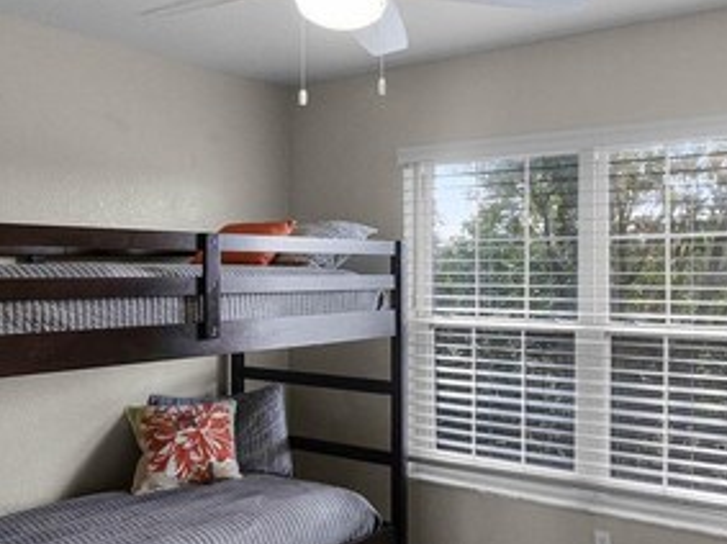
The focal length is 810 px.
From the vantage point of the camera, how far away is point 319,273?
10.6 feet

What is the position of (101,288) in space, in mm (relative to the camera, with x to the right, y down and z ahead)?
(-766, 51, 2515)

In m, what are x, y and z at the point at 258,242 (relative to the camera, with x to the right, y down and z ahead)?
(-0.36, -0.10, 2.95)

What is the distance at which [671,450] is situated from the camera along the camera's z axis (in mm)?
3141

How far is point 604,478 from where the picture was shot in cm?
333

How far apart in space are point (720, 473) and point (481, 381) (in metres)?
1.15

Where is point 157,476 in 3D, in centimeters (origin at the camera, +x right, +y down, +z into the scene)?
(-85, 86, 350)

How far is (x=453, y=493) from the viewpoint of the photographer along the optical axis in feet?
12.5

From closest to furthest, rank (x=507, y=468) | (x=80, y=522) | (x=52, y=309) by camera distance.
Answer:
(x=52, y=309) → (x=80, y=522) → (x=507, y=468)

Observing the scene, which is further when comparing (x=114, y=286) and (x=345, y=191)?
(x=345, y=191)

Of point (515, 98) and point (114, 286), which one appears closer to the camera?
point (114, 286)

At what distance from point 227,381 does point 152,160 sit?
3.79 ft

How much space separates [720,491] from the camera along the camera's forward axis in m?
3.01

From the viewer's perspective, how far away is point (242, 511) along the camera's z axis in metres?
3.17

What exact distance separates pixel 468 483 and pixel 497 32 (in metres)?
2.02

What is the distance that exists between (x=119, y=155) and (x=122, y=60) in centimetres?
42

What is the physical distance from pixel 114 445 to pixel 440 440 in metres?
1.48

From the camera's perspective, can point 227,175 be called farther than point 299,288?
Yes

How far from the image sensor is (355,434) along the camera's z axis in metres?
4.12

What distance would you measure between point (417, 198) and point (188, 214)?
3.61 ft

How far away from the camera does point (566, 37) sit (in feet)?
11.2

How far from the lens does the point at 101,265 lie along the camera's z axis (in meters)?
2.61

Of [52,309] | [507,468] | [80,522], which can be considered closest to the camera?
[52,309]
